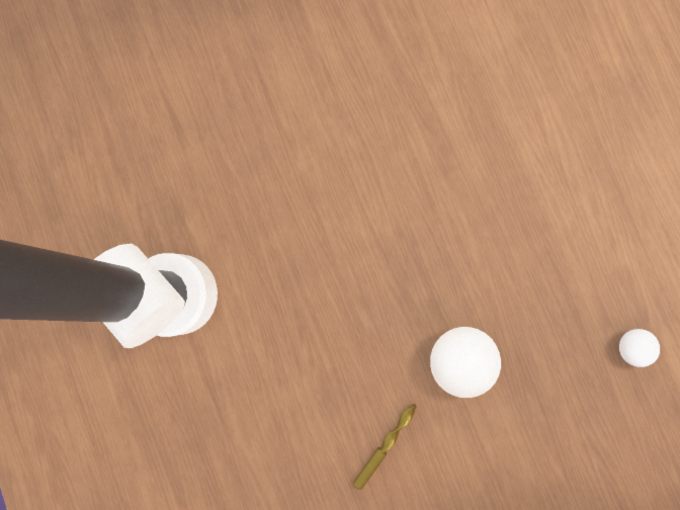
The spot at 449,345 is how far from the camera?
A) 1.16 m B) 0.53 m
B
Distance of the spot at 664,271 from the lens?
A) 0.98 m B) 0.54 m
B
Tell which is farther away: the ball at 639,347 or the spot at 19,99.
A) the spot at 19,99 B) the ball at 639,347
A
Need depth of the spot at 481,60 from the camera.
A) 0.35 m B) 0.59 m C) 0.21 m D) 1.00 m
B
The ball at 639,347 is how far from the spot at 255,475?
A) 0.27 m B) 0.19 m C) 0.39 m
C
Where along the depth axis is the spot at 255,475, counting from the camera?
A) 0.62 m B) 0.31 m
A
